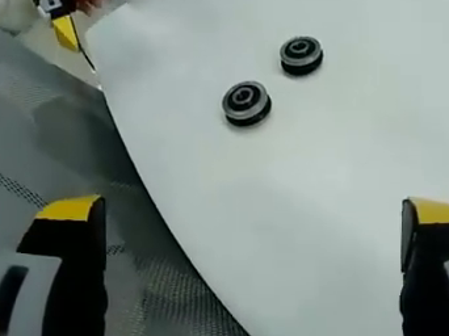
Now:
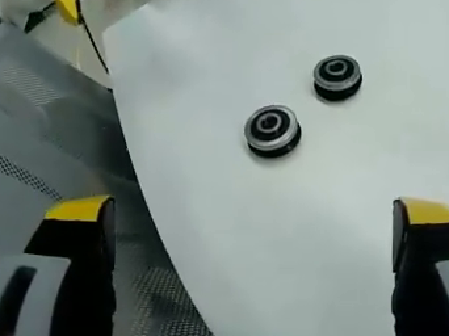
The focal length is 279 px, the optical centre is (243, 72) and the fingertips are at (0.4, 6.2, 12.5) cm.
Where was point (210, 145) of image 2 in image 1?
[192, 120]
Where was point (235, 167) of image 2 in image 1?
[213, 137]
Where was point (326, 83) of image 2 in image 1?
[291, 60]
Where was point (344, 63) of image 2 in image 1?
[306, 43]
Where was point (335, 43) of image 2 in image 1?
[300, 27]
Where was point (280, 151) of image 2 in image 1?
[252, 120]
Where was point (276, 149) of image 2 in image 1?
[249, 118]
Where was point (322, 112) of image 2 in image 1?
[288, 85]
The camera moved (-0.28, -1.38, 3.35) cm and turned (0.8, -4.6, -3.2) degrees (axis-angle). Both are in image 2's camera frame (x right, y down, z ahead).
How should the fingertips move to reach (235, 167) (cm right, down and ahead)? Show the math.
Same point in image 1: (213, 137)
Lens distortion: too large to triangulate
Depth by eye ≈ 21.3 cm
Right of the camera ≈ -0.7 cm
Down from the camera ≈ 7.5 cm
Offset = (right, down, depth) − fingertips = (-0.7, 7.5, 21.3) − (0.4, 6.2, 12.5) = (-1.1, 1.3, 8.8) cm
Between the fingers? no
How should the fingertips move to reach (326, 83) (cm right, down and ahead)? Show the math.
Same point in image 1: (291, 60)
Lens distortion: small
Without the rotation = (291, 60) rotated by (-0.8, 4.6, 3.2) degrees = (315, 67)
Shift in y = 67 − 83 = -16 px
Pixels from centre = 67 − 72 = -5 px
Depth = (focal length × move down − pixels from centre × move ahead) / shift = (279 × (-1.38) − (-5) × 3.35) / (-16) = (-385.02 − (-16.75)) / (-16) = -368.27 / (-16) = 23.0 cm
Right of the camera ≈ 7.0 cm
Down from the camera ≈ 0.9 cm
Offset = (right, down, depth) − fingertips = (7.0, 0.9, 23.0) − (0.4, 6.2, 12.5) = (6.6, -5.3, 10.5) cm
Between the fingers? no
